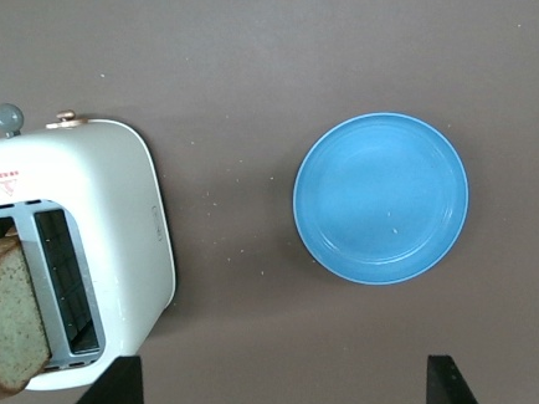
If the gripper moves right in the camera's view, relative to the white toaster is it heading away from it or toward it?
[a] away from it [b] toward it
a

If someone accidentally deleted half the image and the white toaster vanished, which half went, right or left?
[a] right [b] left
b

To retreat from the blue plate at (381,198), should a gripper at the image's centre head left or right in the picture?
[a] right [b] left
b

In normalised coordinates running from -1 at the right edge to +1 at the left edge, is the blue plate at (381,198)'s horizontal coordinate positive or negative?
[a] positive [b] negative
b

